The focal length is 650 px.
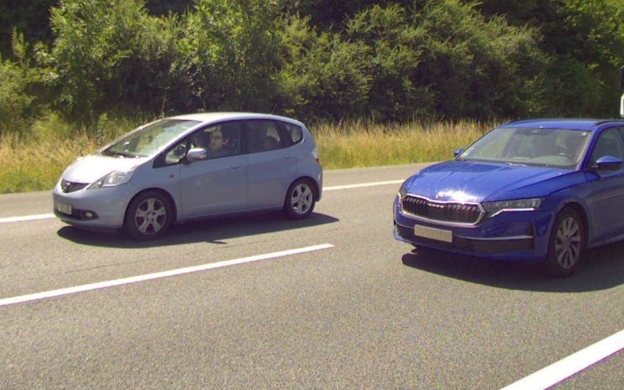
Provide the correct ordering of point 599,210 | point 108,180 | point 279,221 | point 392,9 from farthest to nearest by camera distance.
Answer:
point 392,9 > point 279,221 > point 108,180 > point 599,210

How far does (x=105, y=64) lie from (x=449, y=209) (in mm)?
14849

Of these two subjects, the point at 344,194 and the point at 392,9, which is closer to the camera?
the point at 344,194

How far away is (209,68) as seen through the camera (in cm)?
2100

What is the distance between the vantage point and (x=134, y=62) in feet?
74.6

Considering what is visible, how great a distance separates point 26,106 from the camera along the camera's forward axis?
16217 mm

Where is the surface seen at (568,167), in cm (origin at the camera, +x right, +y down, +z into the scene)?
(255, -29, 677)

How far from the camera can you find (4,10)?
20.9m

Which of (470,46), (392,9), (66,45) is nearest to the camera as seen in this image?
(66,45)

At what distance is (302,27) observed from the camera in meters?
23.9

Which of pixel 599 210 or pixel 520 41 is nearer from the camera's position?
pixel 599 210

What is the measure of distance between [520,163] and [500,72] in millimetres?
25214

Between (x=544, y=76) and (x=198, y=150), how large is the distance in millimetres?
28486

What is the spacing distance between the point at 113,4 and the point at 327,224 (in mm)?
13980

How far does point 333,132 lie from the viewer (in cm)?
1936

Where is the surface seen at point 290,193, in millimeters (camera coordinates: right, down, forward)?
(-303, -27, 9265)

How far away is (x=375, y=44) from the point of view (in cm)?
2703

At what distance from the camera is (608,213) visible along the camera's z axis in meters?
6.89

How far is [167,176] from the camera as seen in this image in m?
7.82

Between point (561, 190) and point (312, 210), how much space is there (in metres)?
4.03

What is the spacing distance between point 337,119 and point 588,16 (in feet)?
75.6

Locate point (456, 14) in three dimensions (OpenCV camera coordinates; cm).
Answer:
(668, -802, 3018)

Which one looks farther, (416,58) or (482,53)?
(482,53)
